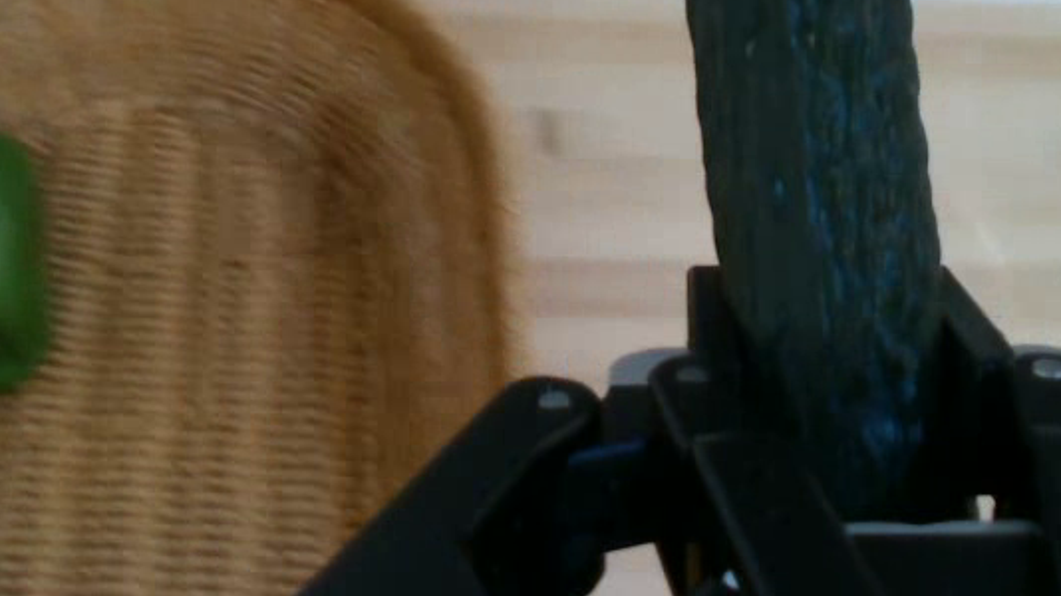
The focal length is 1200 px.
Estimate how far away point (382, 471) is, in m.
0.41
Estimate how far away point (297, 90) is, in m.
0.47
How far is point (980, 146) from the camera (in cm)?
52.6
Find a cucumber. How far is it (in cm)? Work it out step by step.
Location: (805, 50)
Edges: (698, 102), (916, 70)
Size in pixels = sqrt((916 - 698)^2 + (102 - 70)^2) = 220 px
Real size ≈ 2.8 cm
Depth = focal length * real size / size in pixels = 1200 * 2.8 / 220 = 15.3 cm
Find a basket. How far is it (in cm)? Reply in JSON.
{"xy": [241, 306], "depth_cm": 43.4}
